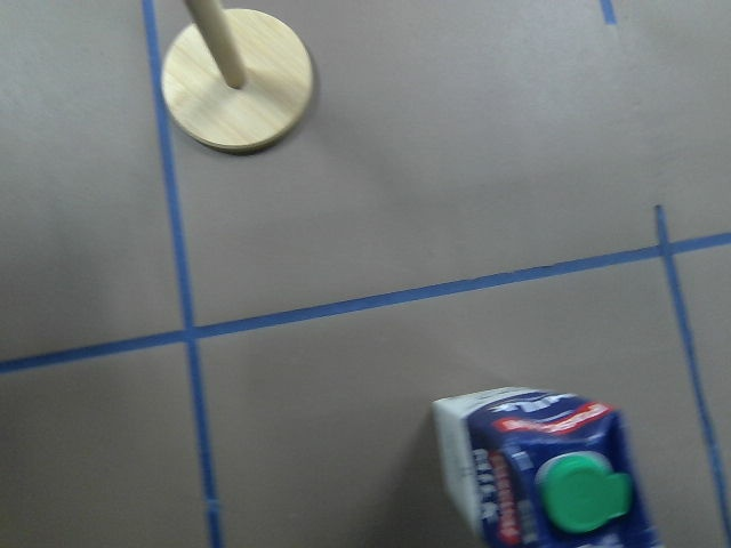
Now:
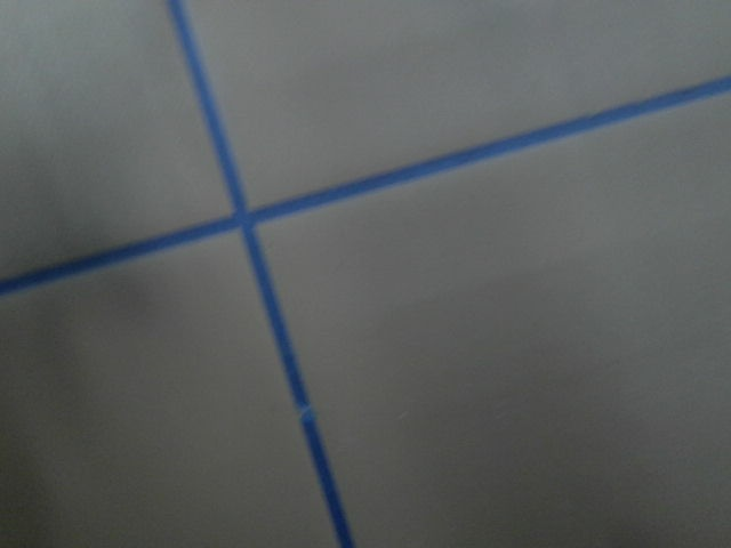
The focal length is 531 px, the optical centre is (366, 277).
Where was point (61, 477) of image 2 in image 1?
out of view
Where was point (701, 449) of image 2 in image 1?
out of view
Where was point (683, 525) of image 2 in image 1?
out of view
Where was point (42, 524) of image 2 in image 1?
out of view
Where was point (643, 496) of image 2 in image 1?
out of view
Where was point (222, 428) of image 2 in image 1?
out of view
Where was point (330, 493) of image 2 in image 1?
out of view
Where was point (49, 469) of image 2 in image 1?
out of view
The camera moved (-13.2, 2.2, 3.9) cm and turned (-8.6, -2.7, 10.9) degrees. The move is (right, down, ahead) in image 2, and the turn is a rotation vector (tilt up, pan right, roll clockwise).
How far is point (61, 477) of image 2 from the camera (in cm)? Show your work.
Same point in image 1: out of view, so can't triangulate
Depth ~ 35.7 cm
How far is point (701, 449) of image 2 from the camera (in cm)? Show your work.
Same point in image 1: out of view, so can't triangulate
Depth ~ 35.2 cm
